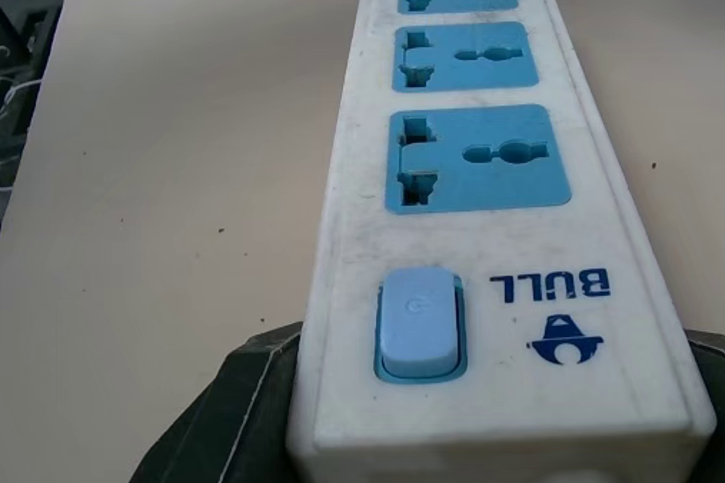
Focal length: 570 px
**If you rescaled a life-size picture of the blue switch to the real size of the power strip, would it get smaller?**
no

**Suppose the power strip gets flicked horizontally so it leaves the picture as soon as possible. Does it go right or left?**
right

